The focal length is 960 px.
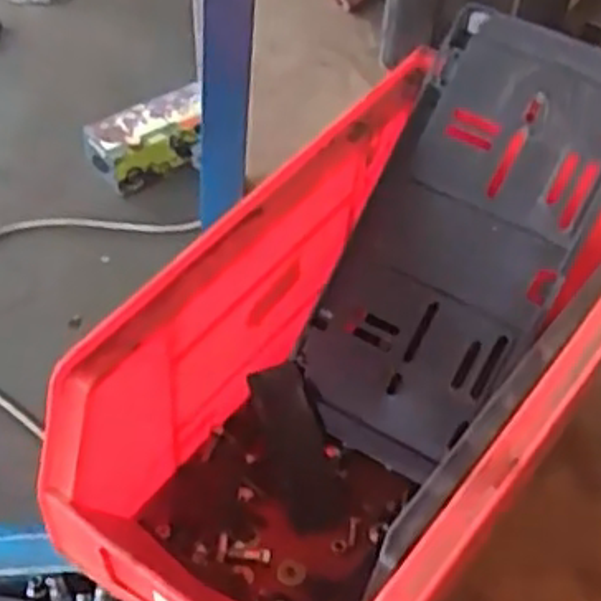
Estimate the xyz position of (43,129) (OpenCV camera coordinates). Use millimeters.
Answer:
(-428, -284, 1612)

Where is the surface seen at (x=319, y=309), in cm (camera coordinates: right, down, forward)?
(1.3, 0.6, 64.0)

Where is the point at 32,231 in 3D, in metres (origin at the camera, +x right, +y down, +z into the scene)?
(-0.414, -0.105, 1.483)

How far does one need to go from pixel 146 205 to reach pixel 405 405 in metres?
0.99

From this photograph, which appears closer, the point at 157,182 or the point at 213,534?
the point at 213,534

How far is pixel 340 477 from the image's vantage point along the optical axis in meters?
0.62

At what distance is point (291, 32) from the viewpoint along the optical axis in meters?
0.92

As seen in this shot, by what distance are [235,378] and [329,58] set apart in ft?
1.36

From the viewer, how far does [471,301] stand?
0.60 m

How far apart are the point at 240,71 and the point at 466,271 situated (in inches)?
10.63

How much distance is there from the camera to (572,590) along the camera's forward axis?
595 mm

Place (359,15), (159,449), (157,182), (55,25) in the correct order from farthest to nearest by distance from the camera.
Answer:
(55,25), (157,182), (359,15), (159,449)

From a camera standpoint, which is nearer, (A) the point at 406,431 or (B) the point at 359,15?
(A) the point at 406,431

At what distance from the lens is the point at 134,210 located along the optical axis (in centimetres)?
151.8

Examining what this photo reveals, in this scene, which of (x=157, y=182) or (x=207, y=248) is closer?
(x=207, y=248)

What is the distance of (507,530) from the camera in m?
0.62

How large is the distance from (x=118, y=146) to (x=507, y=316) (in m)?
1.03

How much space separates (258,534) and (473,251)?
8.74 inches

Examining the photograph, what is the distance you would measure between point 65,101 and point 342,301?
1.16 meters

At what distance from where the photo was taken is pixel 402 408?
2.000ft

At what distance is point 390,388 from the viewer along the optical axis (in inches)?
24.07

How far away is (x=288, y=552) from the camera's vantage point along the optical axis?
58.7 centimetres

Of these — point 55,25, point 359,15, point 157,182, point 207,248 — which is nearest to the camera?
point 207,248
